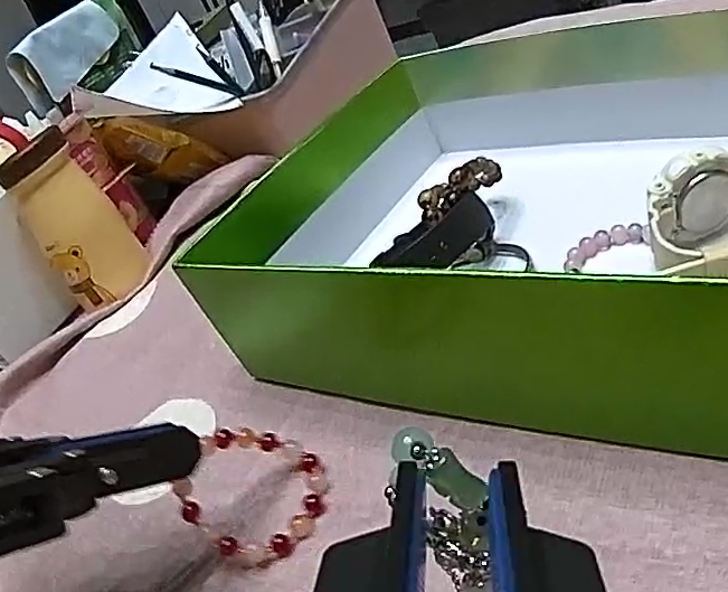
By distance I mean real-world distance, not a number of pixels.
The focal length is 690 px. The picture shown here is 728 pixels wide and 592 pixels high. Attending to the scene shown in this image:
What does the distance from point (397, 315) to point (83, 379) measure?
29.4 cm

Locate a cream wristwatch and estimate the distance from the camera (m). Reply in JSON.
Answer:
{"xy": [715, 218], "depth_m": 0.258}

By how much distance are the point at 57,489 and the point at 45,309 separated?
0.404 metres

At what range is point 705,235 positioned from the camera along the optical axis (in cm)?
26.6

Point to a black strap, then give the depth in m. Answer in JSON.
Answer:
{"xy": [456, 218], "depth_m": 0.311}

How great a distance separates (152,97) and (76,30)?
265 mm

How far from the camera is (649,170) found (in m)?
0.326

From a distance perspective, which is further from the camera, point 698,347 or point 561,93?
point 561,93

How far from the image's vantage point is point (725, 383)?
165mm

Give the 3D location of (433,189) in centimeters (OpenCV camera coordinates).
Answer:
(3.5, -5.5, 35.1)

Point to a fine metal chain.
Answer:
(456, 533)

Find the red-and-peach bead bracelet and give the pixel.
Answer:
[260, 499]

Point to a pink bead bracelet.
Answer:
(605, 242)

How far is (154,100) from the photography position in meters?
0.527

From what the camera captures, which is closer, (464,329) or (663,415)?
(663,415)

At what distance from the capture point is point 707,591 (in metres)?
0.159

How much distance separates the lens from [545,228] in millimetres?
328

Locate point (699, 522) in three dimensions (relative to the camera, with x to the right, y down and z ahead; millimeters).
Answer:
(97, 67, 177)

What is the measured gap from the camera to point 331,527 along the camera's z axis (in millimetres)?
243

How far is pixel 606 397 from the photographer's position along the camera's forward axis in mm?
198

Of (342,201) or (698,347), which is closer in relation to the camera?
(698,347)

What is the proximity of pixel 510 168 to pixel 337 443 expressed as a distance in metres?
0.200
